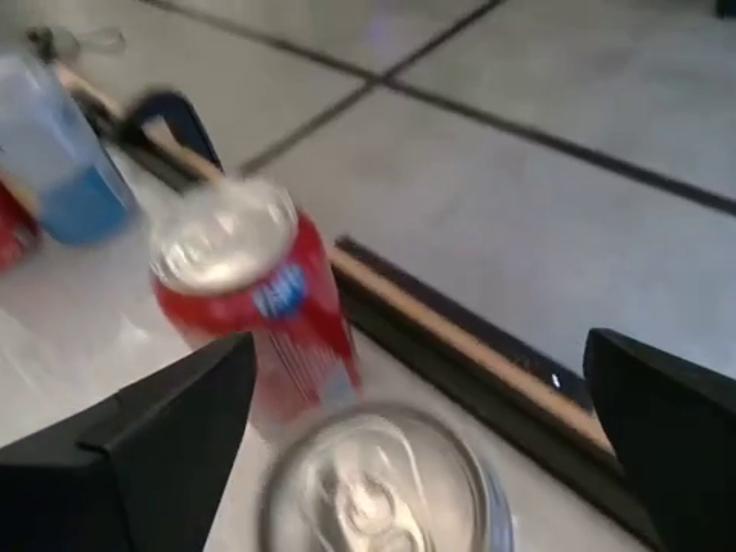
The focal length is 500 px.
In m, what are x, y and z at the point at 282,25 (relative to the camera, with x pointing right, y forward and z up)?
(-0.470, 2.769, 1.391)

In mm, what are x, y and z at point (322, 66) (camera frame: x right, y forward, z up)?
(-215, 2394, 1004)

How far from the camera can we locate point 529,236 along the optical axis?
1.517m

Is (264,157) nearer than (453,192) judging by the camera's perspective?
No

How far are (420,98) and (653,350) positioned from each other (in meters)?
2.156

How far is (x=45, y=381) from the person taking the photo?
30.8 cm

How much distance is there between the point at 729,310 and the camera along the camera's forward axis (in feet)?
4.166

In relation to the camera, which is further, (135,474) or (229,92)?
(229,92)

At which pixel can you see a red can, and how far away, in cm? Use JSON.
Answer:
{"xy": [267, 307], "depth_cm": 17.7}

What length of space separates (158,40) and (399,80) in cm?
154.2

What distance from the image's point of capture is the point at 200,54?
104.69 inches

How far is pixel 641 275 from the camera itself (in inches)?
54.11

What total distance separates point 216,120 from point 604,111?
5.268 ft

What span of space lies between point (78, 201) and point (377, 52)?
7.606 feet

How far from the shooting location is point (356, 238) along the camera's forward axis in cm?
159.9

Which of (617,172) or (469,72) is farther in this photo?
(469,72)

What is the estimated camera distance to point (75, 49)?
290.9cm

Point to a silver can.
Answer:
(381,479)

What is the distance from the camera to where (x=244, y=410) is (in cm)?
10.0
